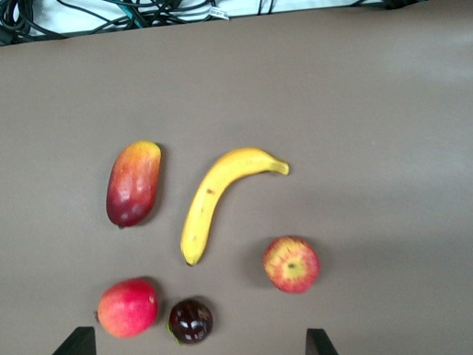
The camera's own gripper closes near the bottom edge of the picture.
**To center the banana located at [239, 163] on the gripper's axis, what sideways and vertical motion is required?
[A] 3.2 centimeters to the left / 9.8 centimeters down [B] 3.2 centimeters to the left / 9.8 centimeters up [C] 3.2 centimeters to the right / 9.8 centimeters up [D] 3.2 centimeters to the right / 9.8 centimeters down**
C

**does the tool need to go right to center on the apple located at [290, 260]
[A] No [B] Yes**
B

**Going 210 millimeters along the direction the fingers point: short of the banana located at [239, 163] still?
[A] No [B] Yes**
B

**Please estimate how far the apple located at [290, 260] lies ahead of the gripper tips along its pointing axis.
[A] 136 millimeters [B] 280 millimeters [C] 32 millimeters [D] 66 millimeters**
B

